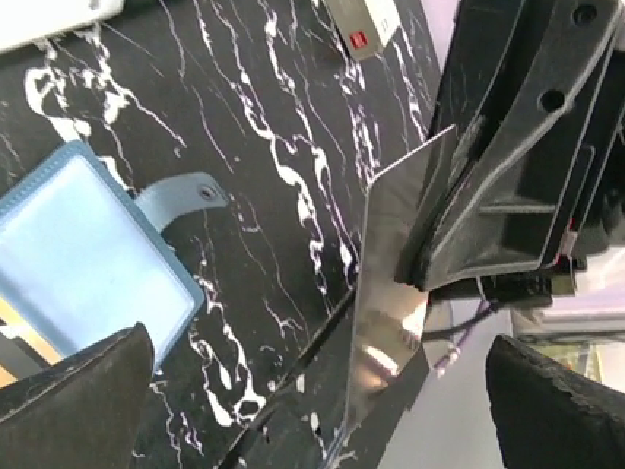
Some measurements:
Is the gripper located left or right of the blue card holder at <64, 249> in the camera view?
right
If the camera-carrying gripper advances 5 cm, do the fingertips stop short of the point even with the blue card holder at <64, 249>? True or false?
true
